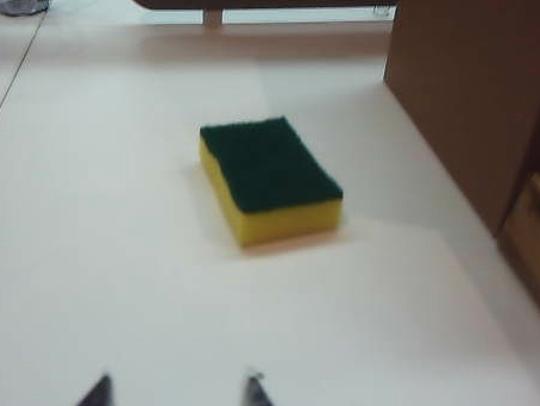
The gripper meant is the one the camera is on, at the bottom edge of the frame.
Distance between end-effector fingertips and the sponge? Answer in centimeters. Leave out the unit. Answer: 26.1
